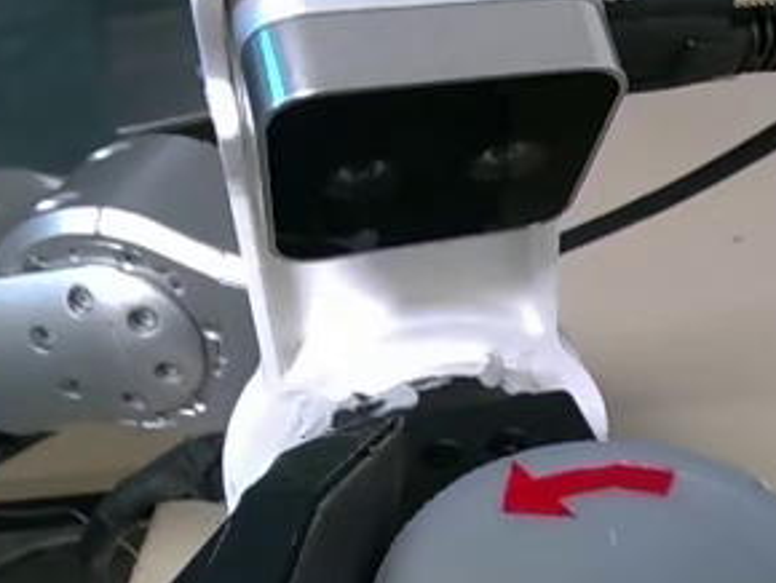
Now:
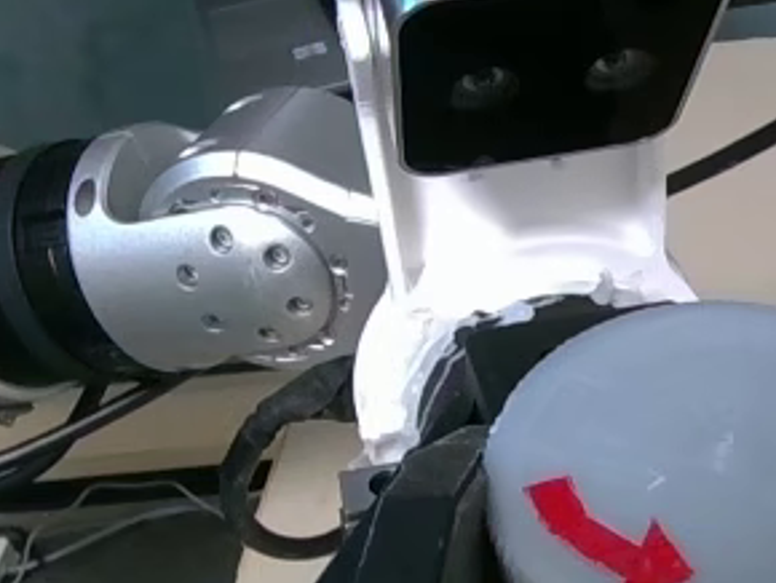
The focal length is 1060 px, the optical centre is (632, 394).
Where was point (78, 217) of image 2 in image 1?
out of view
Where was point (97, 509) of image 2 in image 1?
out of view
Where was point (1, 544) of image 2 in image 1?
out of view
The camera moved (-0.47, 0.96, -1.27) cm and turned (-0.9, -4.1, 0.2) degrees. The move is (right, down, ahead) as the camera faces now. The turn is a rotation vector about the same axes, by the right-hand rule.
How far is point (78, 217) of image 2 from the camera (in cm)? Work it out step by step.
In image 1: out of view, so can't triangulate
Depth ≈ 23.9 cm
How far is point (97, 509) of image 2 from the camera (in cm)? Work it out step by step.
In image 1: out of view, so can't triangulate
Depth ≈ 128.4 cm
